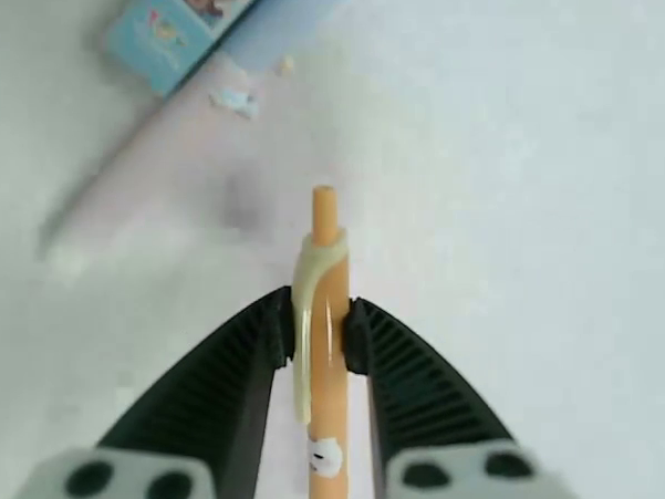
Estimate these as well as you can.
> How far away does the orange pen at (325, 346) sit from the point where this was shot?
12.9 cm
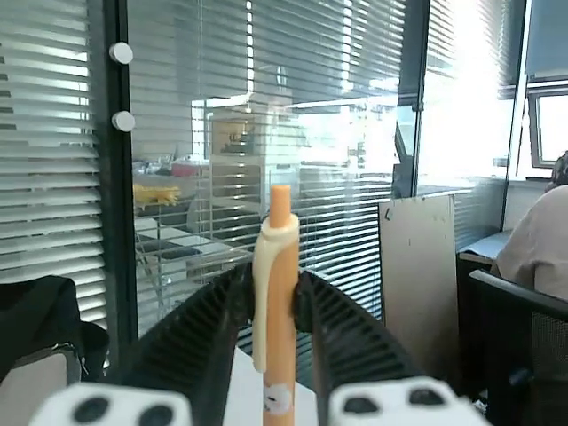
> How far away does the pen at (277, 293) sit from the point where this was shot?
12.5 cm
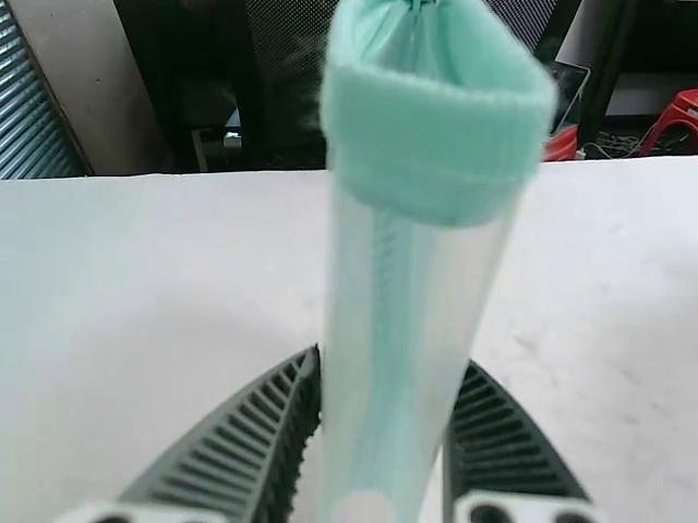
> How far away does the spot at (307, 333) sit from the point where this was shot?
28.4 cm
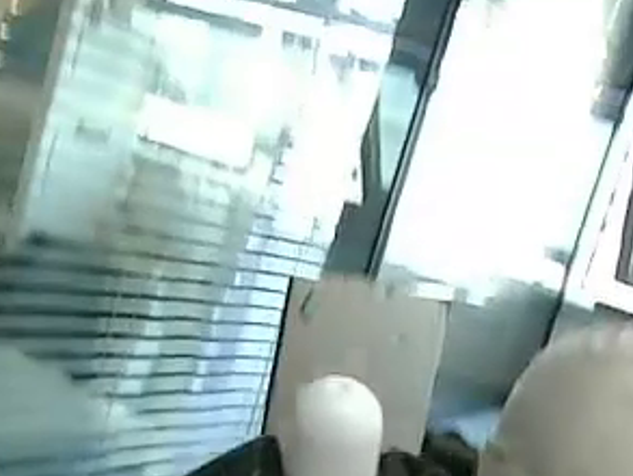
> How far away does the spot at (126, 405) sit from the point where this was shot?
102.9 cm
